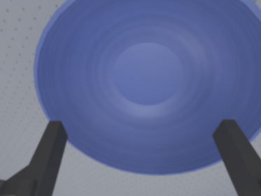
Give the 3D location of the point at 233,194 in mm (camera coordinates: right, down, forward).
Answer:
(188, 177, 308)

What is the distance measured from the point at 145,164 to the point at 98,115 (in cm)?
8.2

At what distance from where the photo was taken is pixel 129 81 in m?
0.195

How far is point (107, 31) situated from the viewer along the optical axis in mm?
154

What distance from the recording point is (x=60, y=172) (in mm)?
342

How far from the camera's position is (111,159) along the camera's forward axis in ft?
0.642

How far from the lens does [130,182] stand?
329 millimetres

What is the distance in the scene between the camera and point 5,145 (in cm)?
30.9

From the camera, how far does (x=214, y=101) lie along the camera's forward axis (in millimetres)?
173

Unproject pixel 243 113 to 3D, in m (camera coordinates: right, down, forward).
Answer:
(0.098, 0.014, 0.149)

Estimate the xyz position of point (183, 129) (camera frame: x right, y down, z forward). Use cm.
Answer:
(6.2, 3.7, 19.9)

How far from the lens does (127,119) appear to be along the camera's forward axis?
0.216 m

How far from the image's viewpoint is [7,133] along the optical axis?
0.944ft
